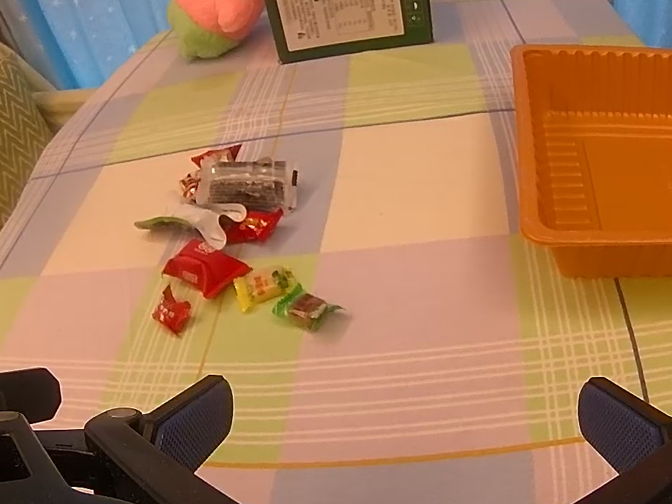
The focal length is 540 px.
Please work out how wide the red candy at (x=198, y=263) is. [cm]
I'd put it at 3.5 centimeters.
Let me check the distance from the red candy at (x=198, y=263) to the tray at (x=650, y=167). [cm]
~39.3 centimeters
